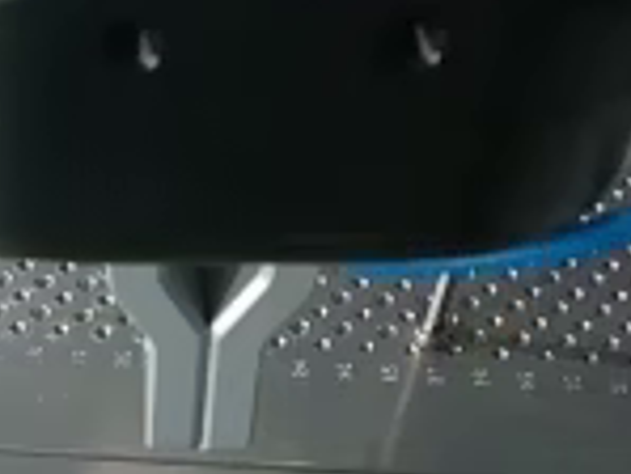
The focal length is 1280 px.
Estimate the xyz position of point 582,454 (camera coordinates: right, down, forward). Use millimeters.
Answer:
(112, 93, 567)

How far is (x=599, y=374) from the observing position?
0.601 metres

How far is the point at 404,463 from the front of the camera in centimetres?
55.0

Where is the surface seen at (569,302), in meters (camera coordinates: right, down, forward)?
(0.117, 0.032, 0.632)

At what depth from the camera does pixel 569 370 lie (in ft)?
1.973

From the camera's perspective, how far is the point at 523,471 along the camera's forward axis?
1.823 ft

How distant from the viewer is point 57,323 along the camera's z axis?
579mm

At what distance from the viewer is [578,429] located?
57.6 centimetres

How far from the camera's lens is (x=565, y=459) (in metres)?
0.564

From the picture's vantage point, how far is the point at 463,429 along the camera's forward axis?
1.862ft

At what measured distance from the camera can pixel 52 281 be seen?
598 mm

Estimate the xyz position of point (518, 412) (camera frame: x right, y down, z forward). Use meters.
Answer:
(0.088, 0.077, 0.579)
